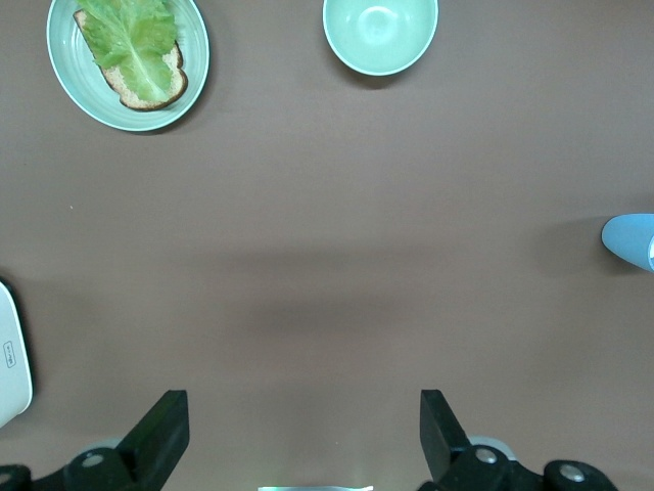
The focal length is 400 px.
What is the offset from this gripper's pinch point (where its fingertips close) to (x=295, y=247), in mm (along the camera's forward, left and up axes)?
(412, 40, 66)

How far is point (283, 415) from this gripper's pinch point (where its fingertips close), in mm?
523

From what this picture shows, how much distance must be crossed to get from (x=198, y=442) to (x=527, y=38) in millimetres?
776

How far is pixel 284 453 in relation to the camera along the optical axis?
2.154ft

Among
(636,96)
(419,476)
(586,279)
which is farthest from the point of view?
(419,476)

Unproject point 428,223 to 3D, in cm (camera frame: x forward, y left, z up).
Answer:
(57.1, -14.2, 3.8)

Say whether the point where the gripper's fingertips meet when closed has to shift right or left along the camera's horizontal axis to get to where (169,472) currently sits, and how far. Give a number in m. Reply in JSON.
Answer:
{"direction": "left", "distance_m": 0.044}

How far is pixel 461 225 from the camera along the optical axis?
57.2cm

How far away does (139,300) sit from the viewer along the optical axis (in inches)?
23.33

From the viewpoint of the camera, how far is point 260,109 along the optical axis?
1.749 feet

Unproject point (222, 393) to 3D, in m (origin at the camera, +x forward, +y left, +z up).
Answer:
(0.630, 0.172, -0.229)

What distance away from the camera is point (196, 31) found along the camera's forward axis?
50.4 cm

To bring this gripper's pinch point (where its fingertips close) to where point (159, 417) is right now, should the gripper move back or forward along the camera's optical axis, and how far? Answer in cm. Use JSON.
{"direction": "back", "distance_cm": 3.7}

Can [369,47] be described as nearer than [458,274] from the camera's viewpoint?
Yes

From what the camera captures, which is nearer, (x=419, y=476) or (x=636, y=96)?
(x=636, y=96)

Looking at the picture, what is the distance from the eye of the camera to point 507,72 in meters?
0.526

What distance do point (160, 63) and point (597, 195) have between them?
62.3cm

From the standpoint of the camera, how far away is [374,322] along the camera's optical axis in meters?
0.605

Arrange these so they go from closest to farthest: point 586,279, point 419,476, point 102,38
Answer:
point 102,38 < point 586,279 < point 419,476

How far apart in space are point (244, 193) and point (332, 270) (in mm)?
167

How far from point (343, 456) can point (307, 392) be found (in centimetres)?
13.6

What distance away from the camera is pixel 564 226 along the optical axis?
575 mm

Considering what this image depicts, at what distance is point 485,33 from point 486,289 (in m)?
0.355

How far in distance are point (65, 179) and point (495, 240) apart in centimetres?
61.9

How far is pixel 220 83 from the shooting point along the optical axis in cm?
52.5

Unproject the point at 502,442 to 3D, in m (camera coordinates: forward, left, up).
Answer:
(0.656, -0.287, -0.321)

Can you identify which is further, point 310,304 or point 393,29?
point 310,304
